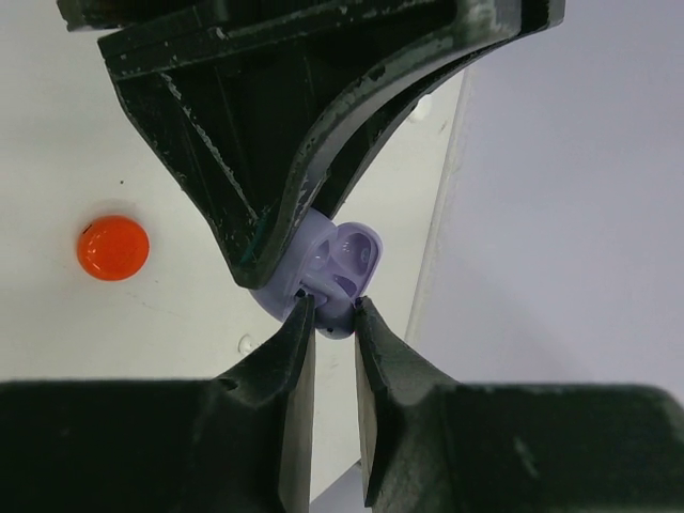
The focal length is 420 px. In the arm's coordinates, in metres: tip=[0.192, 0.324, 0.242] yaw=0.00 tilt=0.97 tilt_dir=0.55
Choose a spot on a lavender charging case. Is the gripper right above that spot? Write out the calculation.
Lavender charging case: pixel (328, 262)
Spot straight below the gripper: (68, 189)
Gap right in the picture ≈ 0.003 m
Gap up in the picture ≈ 0.014 m (as if seen from straight overhead; perspective puts the point's pixel below the landing spot)
Picture right, in the arm's axes = (cos(yaw), sin(yaw)) = (cos(0.00), sin(0.00)) = (1.000, 0.000)
Picture up, in the arm's axes = (-sin(yaw), cos(yaw)) = (0.000, 1.000)
Move = gap right × picture right + gap up × picture up = 0.003 × (1.000, 0.000) + 0.014 × (0.000, 1.000) = (0.003, 0.014) m
Goal = tip + move = (0.192, 0.324) + (0.003, 0.014) = (0.195, 0.338) m
Distance to move = √(0.003² + 0.014²) = 0.014 m
Lined up (within 0.02 m)? 0.014 < 0.02, so yes
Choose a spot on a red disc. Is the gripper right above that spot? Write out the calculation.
Red disc: pixel (112, 250)
Spot straight below the gripper: (68, 189)
Gap right in the picture ≈ 0.012 m
Gap up in the picture ≈ -0.045 m
Picture right, in the arm's axes = (cos(yaw), sin(yaw)) = (cos(0.00), sin(0.00)) = (1.000, 0.000)
Picture up, in the arm's axes = (-sin(yaw), cos(yaw)) = (0.000, 1.000)
Move = gap right × picture right + gap up × picture up = 0.012 × (1.000, 0.000) + (-0.045) × (0.000, 1.000) = (0.012, -0.045) m
Goal = tip + move = (0.192, 0.324) + (0.012, -0.045) = (0.204, 0.279) m
Distance to move = √(0.012² + (-0.045)²) = 0.047 m
Lined up (within 0.02 m)? 0.047 ≥ 0.02, so no
